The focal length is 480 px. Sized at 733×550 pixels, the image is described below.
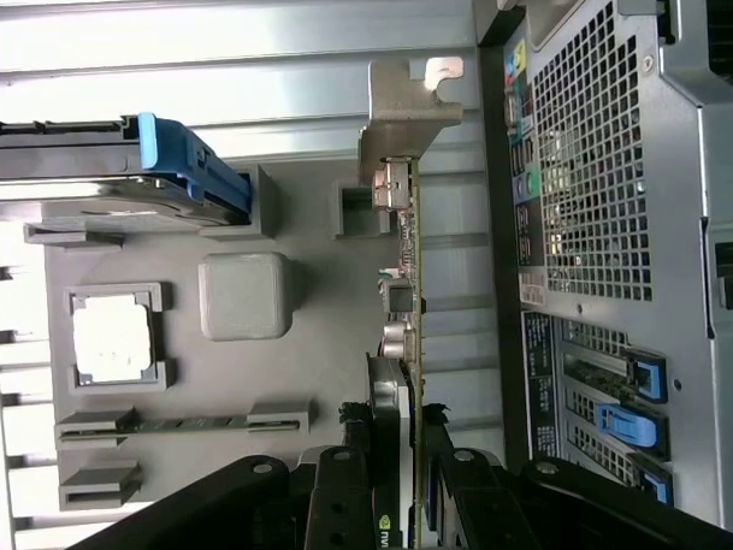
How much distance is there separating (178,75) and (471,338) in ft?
0.82

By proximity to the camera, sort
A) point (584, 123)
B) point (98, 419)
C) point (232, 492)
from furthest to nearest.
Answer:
1. point (98, 419)
2. point (584, 123)
3. point (232, 492)

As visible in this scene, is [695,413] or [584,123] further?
[584,123]

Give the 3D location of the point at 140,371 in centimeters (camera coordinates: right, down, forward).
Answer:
(-13.3, 5.7, 27.7)

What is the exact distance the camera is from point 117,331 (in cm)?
27.4

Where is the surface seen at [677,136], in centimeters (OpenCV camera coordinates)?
(9.6, -4.3, 14.5)

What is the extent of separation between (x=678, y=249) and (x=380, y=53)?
0.22 m

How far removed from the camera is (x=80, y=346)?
0.27 meters

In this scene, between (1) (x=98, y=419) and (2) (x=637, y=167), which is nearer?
(2) (x=637, y=167)

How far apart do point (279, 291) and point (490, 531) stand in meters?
0.10

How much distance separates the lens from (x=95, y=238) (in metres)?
0.26

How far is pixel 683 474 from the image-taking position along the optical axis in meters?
0.15

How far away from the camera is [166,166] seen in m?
0.14

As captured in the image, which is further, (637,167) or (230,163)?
(230,163)

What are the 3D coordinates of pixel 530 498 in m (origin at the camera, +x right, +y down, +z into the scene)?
(0.034, 0.047, 0.097)

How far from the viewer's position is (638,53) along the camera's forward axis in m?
0.16

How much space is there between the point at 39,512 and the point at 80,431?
85 mm

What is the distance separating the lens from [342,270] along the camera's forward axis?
0.975ft

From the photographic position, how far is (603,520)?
8.7cm

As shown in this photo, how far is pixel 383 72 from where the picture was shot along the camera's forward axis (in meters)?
0.12

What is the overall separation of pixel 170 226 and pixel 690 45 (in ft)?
0.78

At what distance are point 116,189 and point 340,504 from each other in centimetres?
11.9

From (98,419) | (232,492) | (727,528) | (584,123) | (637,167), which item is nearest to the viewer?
(232,492)
